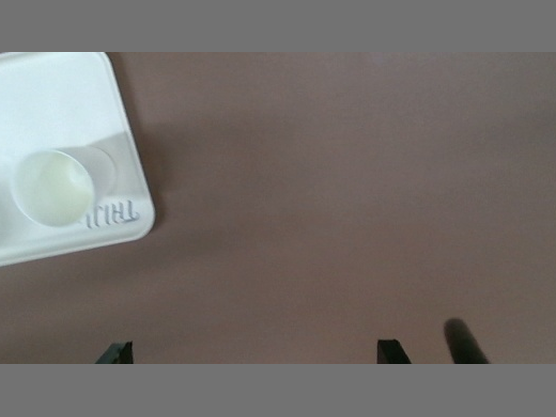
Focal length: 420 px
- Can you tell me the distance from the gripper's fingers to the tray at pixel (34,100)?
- 40.4 cm
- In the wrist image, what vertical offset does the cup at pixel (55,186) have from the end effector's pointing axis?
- up by 4.0 cm
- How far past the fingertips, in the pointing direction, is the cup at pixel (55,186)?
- 27.4 cm
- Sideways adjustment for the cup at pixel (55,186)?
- left by 22.4 cm
